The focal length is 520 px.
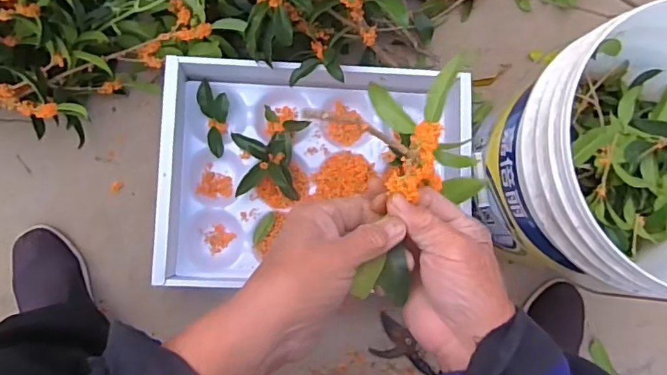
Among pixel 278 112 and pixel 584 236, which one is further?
pixel 278 112

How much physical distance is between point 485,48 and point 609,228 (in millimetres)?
414

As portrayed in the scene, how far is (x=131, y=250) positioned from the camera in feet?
2.684

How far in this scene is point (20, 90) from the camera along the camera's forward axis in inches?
27.91

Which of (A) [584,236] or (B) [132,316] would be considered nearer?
(A) [584,236]

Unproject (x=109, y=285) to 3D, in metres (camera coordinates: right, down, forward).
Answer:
(-0.352, 0.154, 0.803)

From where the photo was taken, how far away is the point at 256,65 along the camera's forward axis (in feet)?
2.414

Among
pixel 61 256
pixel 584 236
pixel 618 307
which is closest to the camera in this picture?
pixel 584 236

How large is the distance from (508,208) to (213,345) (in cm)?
48.4

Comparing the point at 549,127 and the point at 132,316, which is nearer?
the point at 549,127

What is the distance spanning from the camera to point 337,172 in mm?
821

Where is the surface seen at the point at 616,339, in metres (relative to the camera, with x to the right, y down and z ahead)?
(0.476, 0.257, 0.891)

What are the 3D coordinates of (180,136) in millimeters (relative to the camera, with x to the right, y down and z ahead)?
(-231, -77, 773)

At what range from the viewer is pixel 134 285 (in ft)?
2.666

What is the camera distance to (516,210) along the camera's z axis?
65.3 cm

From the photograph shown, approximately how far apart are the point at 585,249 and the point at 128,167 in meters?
0.662

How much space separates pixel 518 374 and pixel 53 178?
0.740 meters

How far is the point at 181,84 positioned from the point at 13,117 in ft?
0.837

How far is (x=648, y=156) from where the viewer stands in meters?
0.717

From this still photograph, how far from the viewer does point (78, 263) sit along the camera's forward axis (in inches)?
30.42

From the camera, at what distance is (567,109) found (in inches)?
20.31

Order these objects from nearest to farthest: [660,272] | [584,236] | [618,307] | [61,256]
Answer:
[584,236] < [660,272] < [61,256] < [618,307]

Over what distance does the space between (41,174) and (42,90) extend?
6.48 inches
